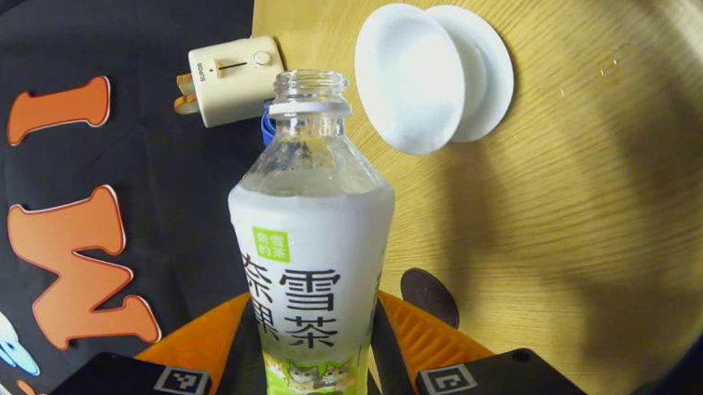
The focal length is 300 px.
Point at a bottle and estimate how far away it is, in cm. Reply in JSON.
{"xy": [312, 195], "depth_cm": 8.7}
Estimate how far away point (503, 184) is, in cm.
19.0
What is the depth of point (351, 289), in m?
0.093
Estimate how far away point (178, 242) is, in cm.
55.5
